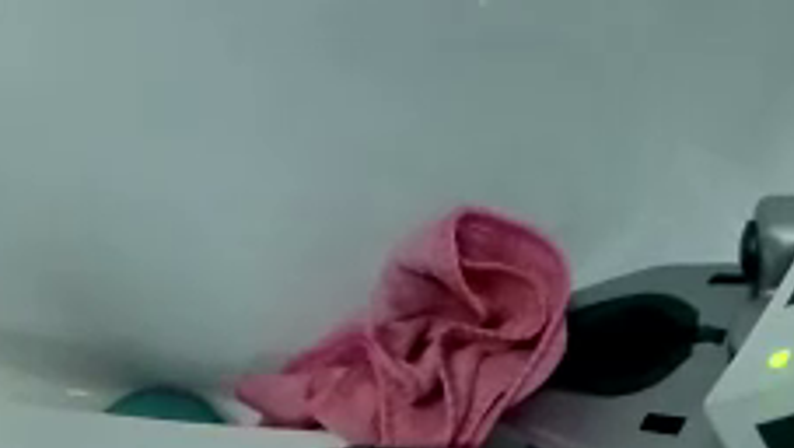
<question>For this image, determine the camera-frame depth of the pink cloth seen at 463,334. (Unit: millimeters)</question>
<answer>Approx. 163 mm</answer>
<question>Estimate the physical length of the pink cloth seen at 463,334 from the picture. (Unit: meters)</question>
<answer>Approx. 0.094 m</answer>
